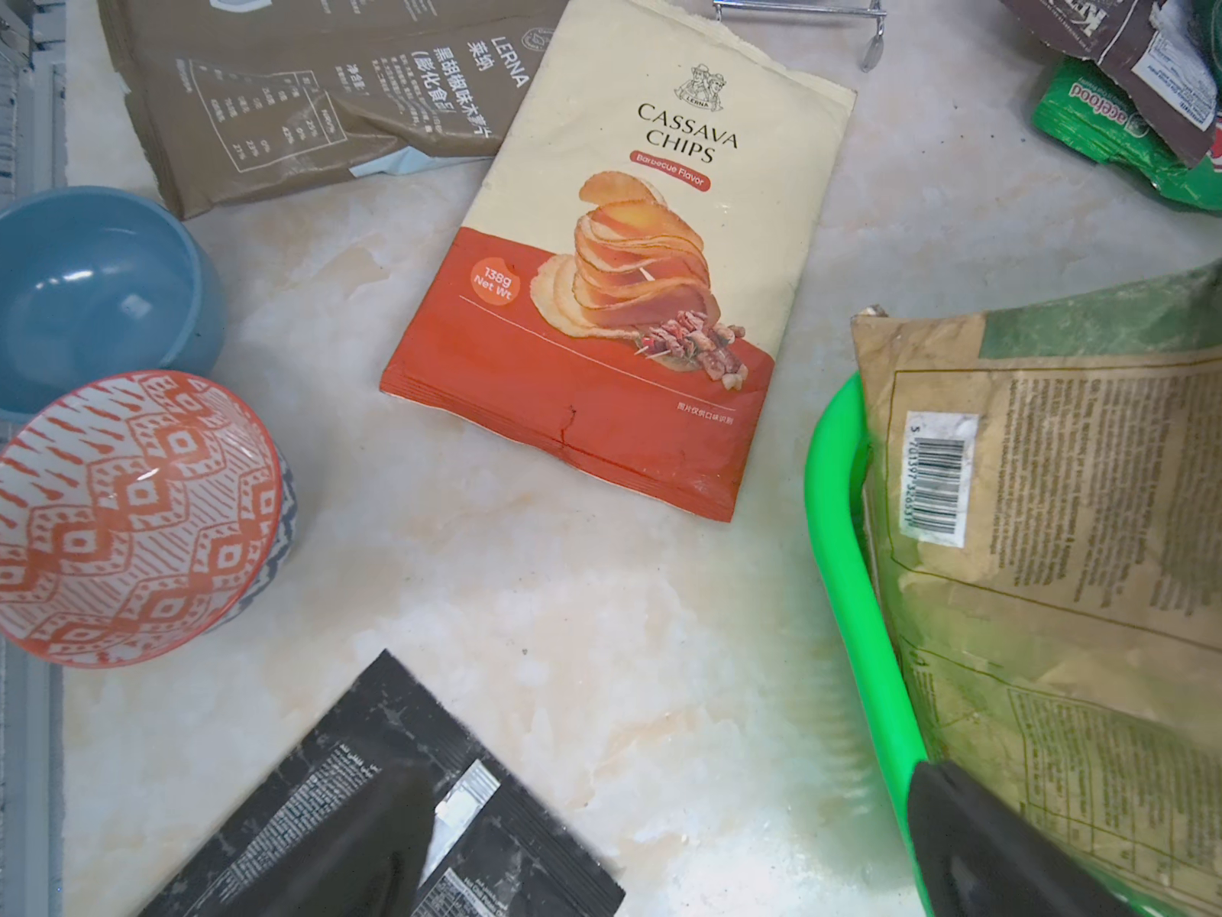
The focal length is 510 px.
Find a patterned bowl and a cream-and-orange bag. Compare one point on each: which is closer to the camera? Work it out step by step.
Patterned bowl: at (135, 504), depth: about 23.6 cm
Cream-and-orange bag: at (599, 326), depth: about 28.1 cm
Depths: 23.6 < 28.1
Answer: patterned bowl
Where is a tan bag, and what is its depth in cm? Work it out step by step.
Pixel: (1123, 485)
Edge pixels: (1112, 290), (1112, 874)
Size in the image = 874 - 290 = 584 px
Physical size: about 17.1 cm
Distance from the camera = focal length * physical size / size in the image = 510 * 17.1 / 584 = 14.9 cm
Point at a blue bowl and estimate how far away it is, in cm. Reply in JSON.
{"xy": [79, 291], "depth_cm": 26.4}
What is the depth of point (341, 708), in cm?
24.3
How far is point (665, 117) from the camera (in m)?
0.311
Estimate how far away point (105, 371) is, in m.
0.259
